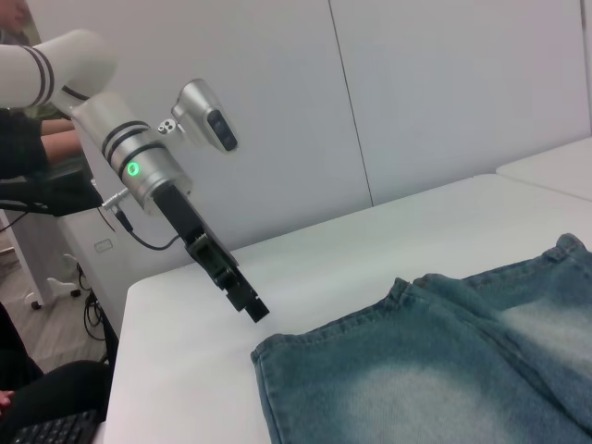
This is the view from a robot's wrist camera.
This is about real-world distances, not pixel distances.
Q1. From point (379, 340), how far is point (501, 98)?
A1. The distance is about 58.2 centimeters.

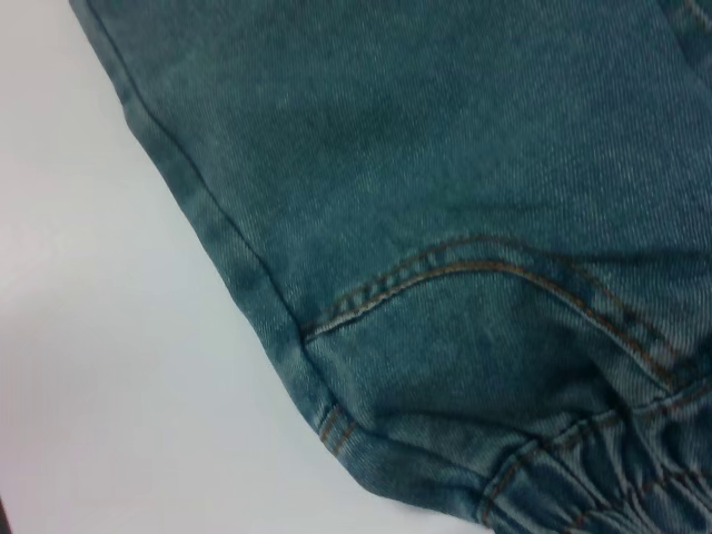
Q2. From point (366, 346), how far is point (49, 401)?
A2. The distance is about 12.4 centimeters.

